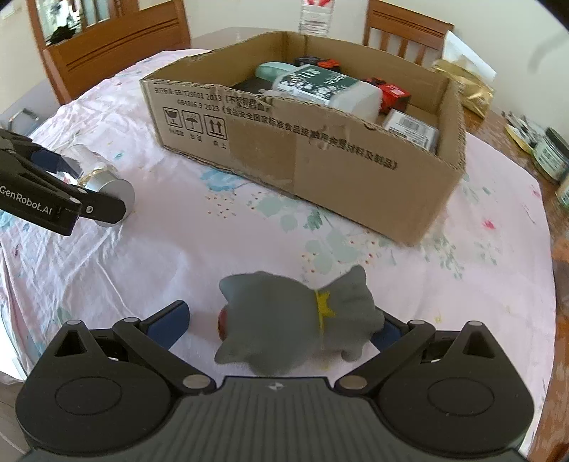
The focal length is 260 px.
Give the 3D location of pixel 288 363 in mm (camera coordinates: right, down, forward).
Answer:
(6, 51, 106)

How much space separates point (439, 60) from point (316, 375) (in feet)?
1.813

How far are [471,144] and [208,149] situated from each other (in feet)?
1.079

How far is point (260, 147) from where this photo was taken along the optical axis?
171 millimetres

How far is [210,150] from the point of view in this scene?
0.200m

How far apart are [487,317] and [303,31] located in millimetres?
549

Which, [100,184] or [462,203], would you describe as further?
[462,203]

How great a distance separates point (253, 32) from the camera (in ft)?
1.737

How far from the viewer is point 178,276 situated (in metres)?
0.162

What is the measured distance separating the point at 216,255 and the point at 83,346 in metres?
0.114

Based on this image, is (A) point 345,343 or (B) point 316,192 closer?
(A) point 345,343

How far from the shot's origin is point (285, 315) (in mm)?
114

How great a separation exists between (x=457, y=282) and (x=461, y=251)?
31 mm

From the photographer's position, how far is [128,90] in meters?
0.319

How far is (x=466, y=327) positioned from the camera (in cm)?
7.2

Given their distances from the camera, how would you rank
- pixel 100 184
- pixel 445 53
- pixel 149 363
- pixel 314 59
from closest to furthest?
1. pixel 149 363
2. pixel 100 184
3. pixel 314 59
4. pixel 445 53

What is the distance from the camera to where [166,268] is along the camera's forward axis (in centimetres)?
16.5

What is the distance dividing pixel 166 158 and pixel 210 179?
0.188 feet

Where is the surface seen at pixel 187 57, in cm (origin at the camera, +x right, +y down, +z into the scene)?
(-8.6, -18.2, 20.2)

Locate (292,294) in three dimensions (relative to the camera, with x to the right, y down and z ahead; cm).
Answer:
(0.8, 2.3, 11.8)

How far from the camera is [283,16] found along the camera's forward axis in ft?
3.220

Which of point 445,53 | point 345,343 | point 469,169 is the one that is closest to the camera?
point 345,343

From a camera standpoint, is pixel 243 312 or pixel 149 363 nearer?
pixel 149 363
